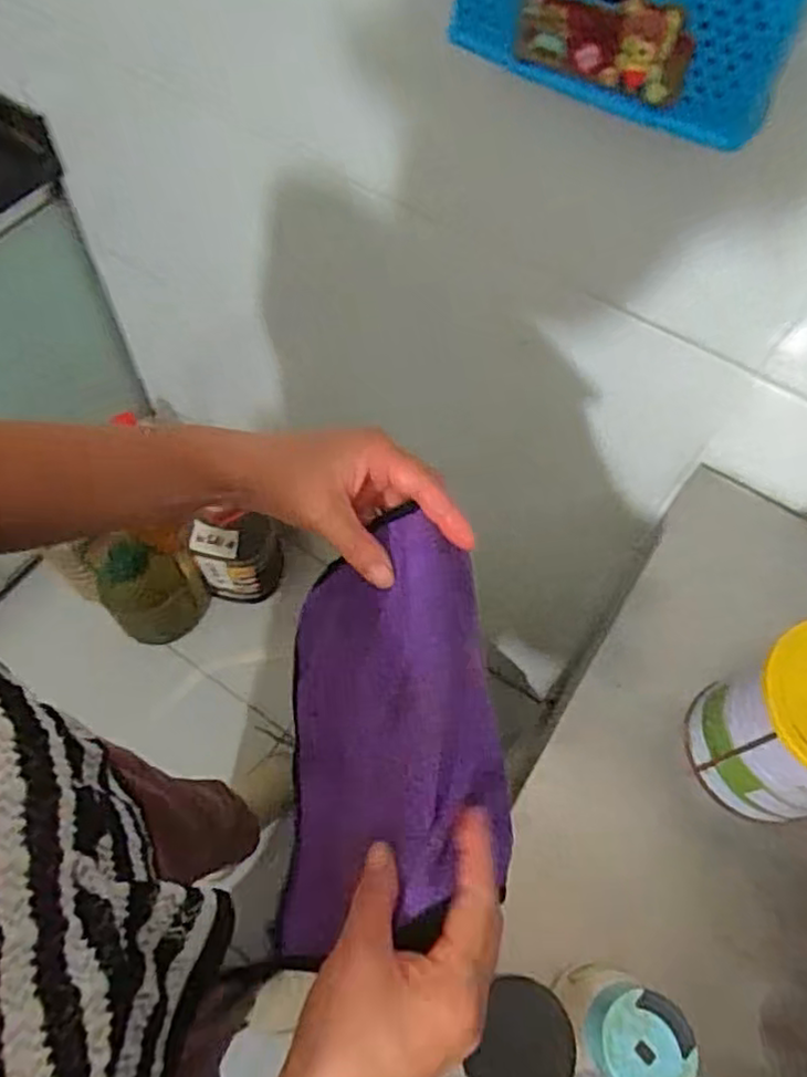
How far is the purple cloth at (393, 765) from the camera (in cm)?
38.6
